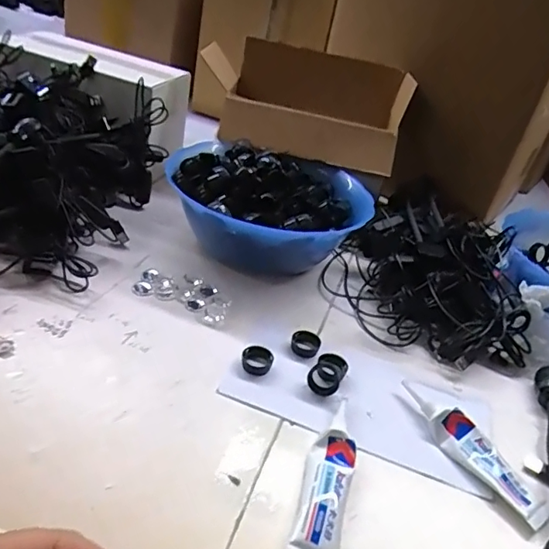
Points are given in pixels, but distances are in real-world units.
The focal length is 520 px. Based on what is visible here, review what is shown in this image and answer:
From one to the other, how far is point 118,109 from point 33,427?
0.480m

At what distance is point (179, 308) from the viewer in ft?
1.761

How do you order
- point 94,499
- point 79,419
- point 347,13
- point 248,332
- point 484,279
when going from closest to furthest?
1. point 94,499
2. point 79,419
3. point 248,332
4. point 484,279
5. point 347,13

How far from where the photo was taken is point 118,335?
1.588 ft

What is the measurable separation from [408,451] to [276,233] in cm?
23.9

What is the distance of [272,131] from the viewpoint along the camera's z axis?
0.703m

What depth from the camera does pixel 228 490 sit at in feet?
1.230

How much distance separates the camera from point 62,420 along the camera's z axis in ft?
1.304

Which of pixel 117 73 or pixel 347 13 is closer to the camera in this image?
pixel 117 73

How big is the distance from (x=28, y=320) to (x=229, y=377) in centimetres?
19.1

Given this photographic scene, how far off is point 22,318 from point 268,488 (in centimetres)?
27.1

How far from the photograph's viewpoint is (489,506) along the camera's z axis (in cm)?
40.9

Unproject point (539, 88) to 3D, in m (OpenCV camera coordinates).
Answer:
(0.352, -0.247, 0.689)

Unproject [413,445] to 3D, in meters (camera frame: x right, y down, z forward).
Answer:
(0.117, 0.145, 0.442)

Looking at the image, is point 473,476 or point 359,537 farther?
point 473,476

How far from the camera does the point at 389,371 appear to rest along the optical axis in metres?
0.514

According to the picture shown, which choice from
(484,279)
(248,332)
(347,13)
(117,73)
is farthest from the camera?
(347,13)

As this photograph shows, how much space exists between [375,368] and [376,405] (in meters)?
0.051

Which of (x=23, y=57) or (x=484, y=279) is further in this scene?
(x=23, y=57)

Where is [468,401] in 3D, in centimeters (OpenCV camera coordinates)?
(18.5, 12.1, 49.7)

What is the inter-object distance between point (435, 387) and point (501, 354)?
0.360 ft

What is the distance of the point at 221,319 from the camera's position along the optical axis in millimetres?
525

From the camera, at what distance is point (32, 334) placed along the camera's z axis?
1.530ft
